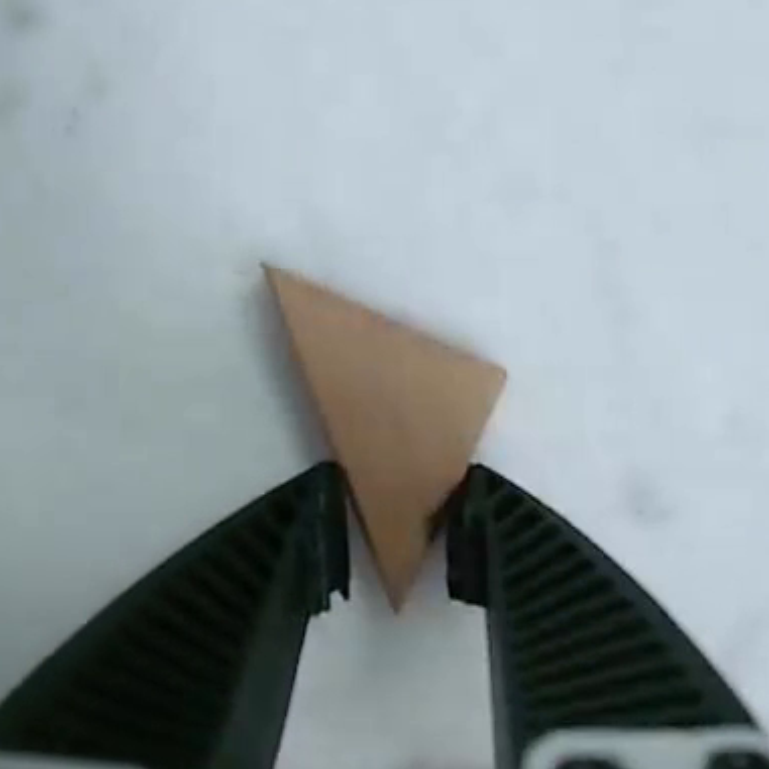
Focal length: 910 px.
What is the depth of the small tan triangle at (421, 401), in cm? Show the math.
Actual size ≈ 2.5 cm
Edge pixels: (328, 438), (503, 370)
Size in pixels = sqrt((503 - 328)^2 + (438 - 370)^2) = 188 px
Depth = focal length * actual size / size in pixels = 910 * 2.5 / 188 = 12.1 cm
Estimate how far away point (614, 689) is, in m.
0.089
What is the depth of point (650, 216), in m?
0.119
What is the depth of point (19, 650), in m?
0.128
